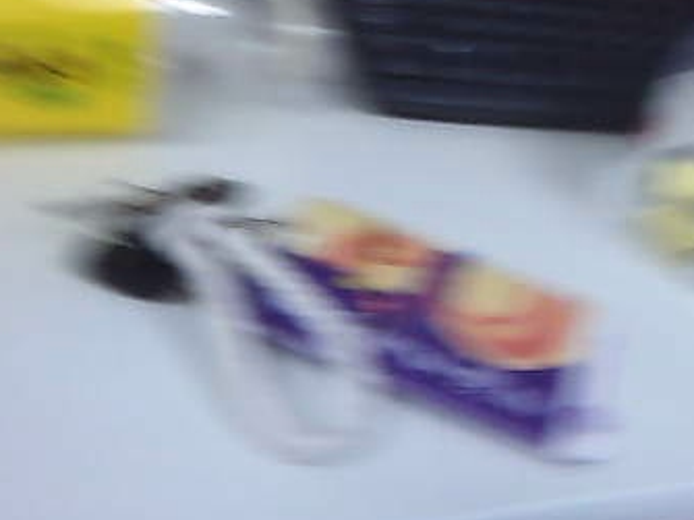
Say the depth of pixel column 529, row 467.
Close to 0.237 meters.

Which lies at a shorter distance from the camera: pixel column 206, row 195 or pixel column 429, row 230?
Pixel column 206, row 195, I think.

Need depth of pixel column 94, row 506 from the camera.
0.208 meters or so.

